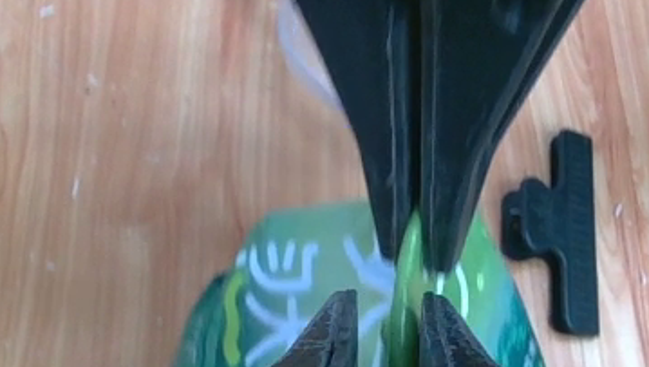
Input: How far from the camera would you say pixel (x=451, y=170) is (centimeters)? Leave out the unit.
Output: 13.8
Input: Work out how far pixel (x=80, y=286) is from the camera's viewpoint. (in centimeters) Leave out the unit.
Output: 34.3
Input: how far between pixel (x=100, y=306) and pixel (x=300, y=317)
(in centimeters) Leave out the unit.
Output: 17.4
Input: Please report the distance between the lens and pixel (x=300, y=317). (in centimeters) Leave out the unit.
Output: 19.1
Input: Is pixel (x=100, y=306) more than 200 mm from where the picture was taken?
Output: Yes
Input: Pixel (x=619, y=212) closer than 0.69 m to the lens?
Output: Yes
